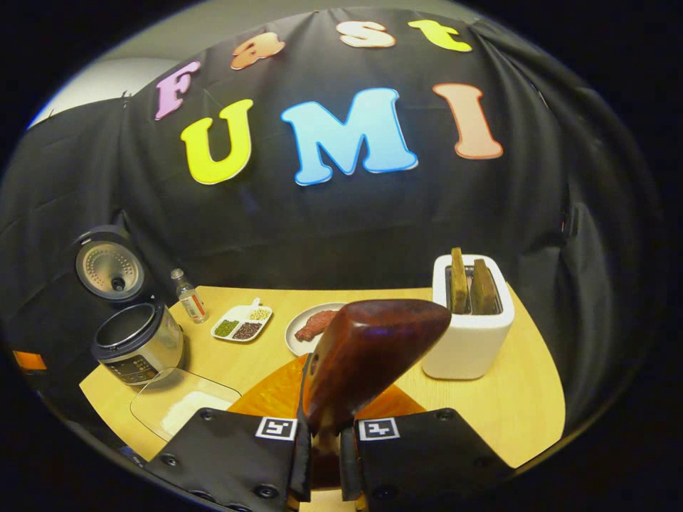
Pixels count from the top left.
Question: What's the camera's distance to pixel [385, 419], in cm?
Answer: 6.4 cm

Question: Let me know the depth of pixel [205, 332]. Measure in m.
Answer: 0.559 m

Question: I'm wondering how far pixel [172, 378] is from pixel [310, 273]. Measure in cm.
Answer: 57.4 cm

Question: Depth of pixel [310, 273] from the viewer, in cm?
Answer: 77.6 cm

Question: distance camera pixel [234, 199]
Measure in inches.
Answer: 27.7 in

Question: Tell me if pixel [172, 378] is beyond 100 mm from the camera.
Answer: yep

